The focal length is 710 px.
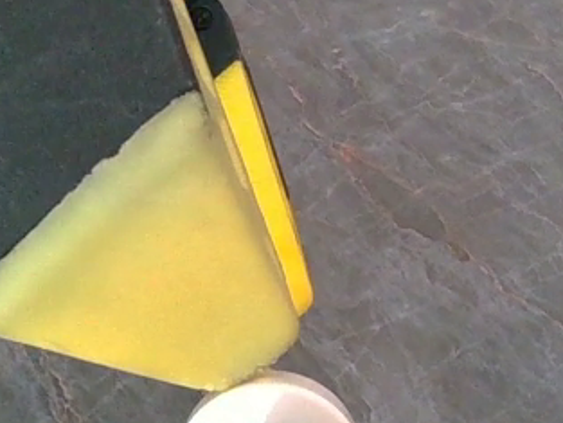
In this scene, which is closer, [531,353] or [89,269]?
[89,269]

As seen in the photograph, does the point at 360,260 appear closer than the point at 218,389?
No

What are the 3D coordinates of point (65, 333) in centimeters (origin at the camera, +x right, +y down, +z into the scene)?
(-2.5, 1.4, 7.9)

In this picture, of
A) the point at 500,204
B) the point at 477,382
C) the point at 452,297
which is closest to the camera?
the point at 477,382

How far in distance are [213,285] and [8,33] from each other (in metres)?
0.035

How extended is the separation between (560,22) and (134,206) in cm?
31.7

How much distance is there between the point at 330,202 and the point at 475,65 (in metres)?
0.106

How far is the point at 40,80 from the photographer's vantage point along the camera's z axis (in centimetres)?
7.5

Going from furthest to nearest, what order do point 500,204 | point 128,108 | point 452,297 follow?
point 500,204, point 452,297, point 128,108

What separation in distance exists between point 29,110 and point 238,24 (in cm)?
29.2

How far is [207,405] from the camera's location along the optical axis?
9.6 cm

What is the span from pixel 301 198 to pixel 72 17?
0.202 meters

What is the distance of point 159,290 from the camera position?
0.081 metres

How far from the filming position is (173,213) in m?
0.077

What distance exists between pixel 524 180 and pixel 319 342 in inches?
4.24

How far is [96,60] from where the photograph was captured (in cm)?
7.4

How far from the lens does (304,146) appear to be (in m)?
0.293

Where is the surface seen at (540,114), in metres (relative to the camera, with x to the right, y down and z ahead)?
(0.108, -0.040, 0.298)

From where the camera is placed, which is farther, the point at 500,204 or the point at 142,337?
the point at 500,204

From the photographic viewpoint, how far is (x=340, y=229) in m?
0.261

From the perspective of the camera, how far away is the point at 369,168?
0.282m

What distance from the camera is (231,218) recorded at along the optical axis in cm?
8.1

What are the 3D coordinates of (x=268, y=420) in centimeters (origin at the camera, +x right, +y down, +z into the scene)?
(-0.2, 2.9, 9.6)
